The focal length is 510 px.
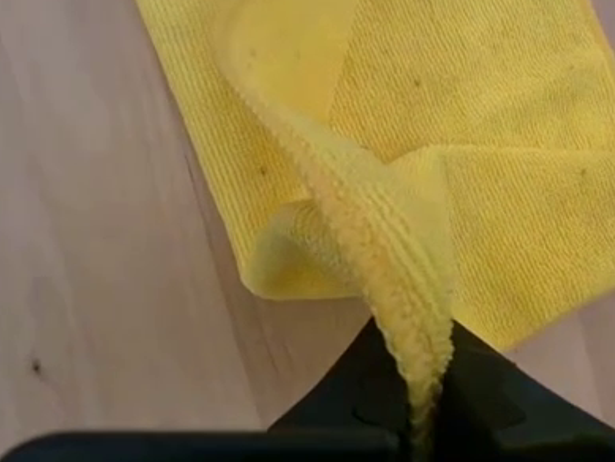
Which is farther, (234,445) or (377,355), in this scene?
(377,355)

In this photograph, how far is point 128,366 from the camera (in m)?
0.189

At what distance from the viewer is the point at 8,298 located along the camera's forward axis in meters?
0.185

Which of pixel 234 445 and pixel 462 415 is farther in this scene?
pixel 462 415

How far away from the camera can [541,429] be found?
0.052 m

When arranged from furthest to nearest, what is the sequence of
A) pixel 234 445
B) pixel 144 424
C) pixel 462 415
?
pixel 144 424 → pixel 462 415 → pixel 234 445

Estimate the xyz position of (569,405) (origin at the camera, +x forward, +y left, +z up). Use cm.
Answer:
(5.9, -3.2, -2.1)

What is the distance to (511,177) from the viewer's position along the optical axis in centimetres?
20.4

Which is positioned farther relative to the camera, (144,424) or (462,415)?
(144,424)

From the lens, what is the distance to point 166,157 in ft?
0.633

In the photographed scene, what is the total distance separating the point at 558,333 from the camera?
212 millimetres

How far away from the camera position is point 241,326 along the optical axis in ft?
0.638

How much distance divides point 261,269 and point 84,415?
0.257ft

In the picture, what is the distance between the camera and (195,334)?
0.192 meters

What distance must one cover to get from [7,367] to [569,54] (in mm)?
248

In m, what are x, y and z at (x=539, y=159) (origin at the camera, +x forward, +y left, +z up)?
(0.206, -0.097, 0.030)

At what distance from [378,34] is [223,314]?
4.90 inches

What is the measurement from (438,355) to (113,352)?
0.143 m

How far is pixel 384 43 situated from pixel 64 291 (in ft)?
0.492

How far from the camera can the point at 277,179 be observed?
0.193m

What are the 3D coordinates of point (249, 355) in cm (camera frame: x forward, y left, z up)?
(19.5, 2.1, -4.6)

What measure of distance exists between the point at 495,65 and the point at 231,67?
0.350 ft

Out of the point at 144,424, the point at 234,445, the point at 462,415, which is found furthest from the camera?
the point at 144,424
